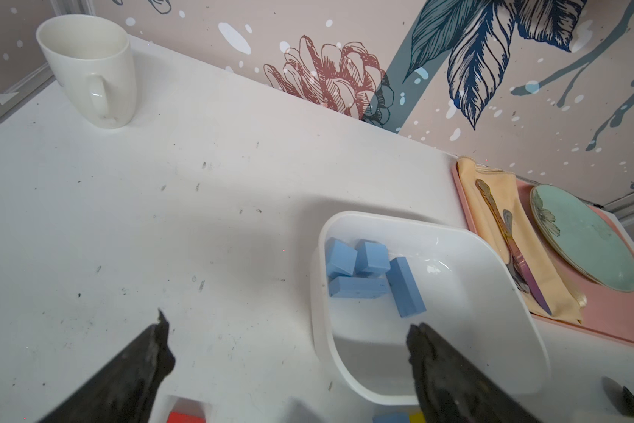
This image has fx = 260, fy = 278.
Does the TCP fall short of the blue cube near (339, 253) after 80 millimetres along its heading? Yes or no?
yes
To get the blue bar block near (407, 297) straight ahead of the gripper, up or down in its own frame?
down
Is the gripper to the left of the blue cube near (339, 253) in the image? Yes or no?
yes
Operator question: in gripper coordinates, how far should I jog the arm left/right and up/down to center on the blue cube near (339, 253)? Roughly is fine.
62 millimetres right / 106 millimetres down
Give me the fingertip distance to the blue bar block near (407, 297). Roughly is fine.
255 millimetres
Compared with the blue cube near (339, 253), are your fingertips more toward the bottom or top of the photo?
bottom
